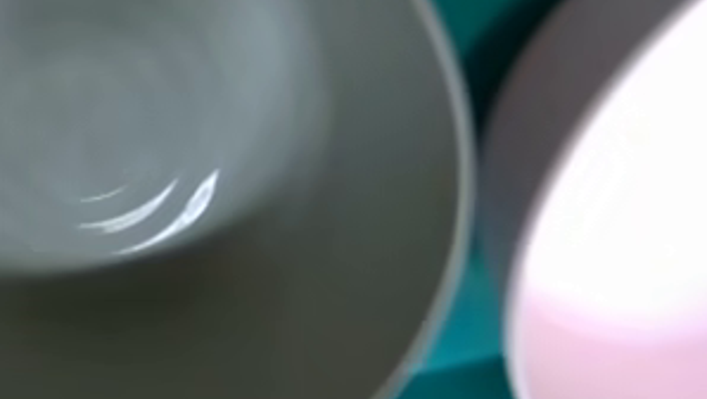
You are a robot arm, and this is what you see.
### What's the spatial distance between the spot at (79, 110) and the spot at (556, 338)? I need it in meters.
~0.106 m

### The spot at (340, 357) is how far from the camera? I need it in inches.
~5.5 in

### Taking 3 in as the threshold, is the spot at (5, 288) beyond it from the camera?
Yes

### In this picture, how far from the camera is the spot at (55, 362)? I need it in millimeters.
~150 mm

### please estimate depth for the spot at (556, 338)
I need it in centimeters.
~16.7 cm

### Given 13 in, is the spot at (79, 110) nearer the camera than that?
Yes

